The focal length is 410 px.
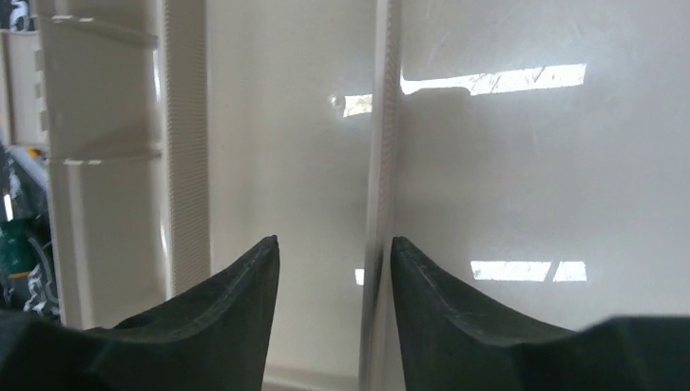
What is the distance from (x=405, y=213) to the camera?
0.22m

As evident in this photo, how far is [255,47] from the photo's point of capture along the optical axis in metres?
0.23

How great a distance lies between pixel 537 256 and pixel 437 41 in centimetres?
11.8

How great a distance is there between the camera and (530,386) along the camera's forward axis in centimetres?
4.9

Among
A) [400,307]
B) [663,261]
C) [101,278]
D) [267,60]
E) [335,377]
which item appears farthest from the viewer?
[101,278]

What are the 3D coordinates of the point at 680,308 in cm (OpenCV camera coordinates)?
(15.6, 5.2, 19.2)

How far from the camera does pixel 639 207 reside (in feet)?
0.62

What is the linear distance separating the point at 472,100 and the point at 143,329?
180 mm

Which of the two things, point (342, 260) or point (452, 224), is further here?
point (342, 260)

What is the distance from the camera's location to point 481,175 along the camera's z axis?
8.16 inches

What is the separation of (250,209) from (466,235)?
12.8 cm

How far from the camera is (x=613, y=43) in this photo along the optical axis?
0.18 metres

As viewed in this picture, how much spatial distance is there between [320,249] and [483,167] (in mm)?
104

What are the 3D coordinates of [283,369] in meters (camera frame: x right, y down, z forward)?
(-0.040, 0.114, 0.270)

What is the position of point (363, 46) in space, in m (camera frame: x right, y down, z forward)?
(0.010, -0.080, 0.219)

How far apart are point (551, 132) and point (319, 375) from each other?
0.20 m

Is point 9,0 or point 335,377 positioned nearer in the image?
point 335,377

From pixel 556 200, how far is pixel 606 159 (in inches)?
1.11

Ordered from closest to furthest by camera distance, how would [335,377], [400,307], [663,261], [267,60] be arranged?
[400,307], [663,261], [267,60], [335,377]

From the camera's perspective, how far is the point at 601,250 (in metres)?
0.20

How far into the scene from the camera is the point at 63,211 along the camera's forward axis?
0.32 m

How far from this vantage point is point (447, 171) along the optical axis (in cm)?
21.2

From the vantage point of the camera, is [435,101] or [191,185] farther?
[191,185]
